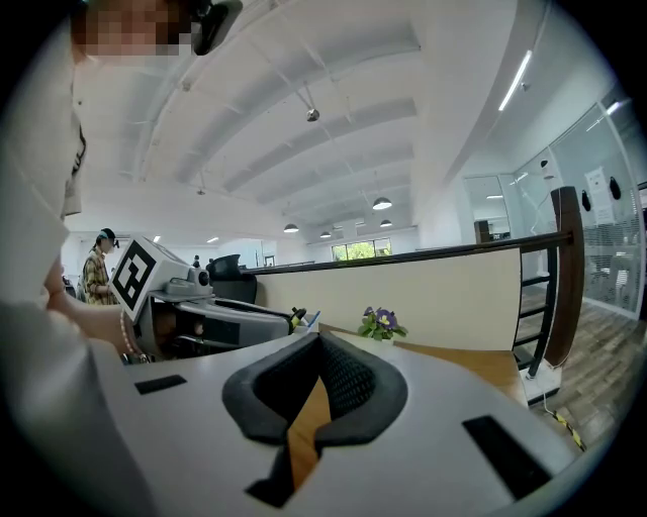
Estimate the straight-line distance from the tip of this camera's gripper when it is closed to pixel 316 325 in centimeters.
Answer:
52.3

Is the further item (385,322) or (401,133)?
(401,133)

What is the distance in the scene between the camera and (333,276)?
0.78m

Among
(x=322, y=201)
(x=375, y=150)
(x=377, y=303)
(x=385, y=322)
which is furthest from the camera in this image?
(x=322, y=201)

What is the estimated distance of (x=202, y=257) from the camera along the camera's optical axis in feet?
14.39

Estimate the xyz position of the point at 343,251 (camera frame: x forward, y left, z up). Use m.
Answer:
(5.922, -0.822, 0.136)

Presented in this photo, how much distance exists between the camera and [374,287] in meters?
0.69

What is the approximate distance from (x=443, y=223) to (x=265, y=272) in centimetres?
398.5

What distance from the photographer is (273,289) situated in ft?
3.13

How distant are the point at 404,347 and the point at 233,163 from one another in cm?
443.8

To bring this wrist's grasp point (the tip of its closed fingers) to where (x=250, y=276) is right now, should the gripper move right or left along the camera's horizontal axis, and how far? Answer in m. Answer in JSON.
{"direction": "left", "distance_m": 0.453}

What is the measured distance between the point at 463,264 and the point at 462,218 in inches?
108.61

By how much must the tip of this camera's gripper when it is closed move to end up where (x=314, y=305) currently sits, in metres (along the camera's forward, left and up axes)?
(0.712, 0.033, -0.224)

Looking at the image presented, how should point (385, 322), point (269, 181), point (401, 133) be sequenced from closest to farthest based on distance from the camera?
point (385, 322), point (401, 133), point (269, 181)

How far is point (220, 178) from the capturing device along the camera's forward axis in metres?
3.44

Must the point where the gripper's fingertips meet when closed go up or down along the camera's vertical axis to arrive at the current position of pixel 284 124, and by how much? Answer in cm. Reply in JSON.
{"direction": "up", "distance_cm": 260.5}

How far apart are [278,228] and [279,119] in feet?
12.83

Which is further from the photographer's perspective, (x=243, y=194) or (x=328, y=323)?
(x=243, y=194)

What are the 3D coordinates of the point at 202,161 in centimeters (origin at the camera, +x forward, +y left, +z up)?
(258.1, 268.2, 212.4)

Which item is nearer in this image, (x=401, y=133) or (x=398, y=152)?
(x=401, y=133)

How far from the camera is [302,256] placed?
19.491 feet

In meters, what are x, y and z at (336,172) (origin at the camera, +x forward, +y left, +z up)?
(4.026, -0.398, 2.375)

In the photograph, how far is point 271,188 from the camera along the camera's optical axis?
4.42 m

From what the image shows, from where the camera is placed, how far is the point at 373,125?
8.402ft

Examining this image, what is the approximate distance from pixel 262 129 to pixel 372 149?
2582mm

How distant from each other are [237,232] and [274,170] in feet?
7.65

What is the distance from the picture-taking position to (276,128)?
8.051 feet
